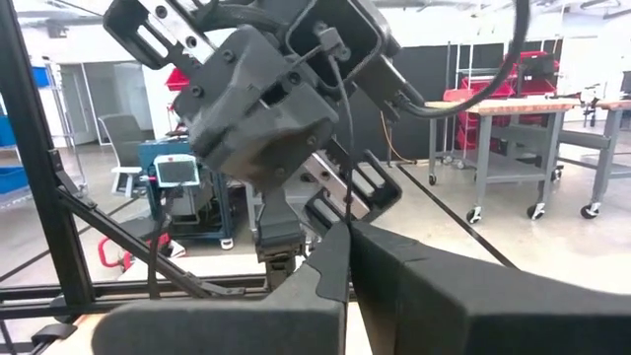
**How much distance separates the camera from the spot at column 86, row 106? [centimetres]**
450.9 cm

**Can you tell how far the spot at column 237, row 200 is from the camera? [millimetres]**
3254 mm

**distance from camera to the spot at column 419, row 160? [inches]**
181.4 in

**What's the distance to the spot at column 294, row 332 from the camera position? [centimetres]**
3.6 cm

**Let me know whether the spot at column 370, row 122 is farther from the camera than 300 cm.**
yes

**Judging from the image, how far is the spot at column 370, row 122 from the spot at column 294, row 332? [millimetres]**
4508 mm

